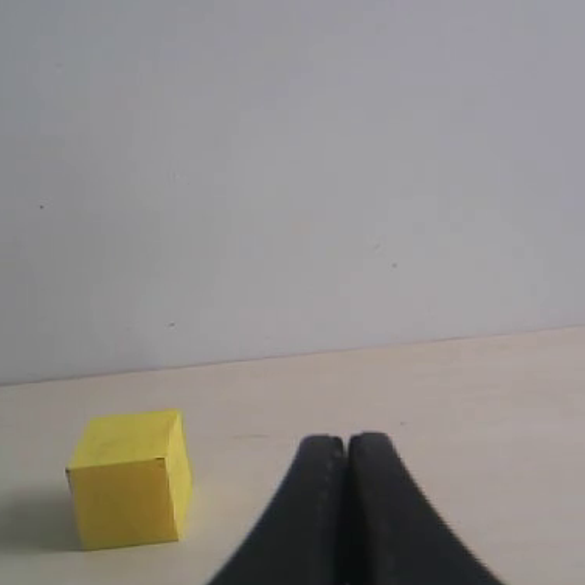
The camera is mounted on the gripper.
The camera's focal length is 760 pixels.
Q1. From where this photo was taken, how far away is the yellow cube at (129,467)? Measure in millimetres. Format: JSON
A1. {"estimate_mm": 425}

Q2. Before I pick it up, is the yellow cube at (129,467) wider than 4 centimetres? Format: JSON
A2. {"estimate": true}

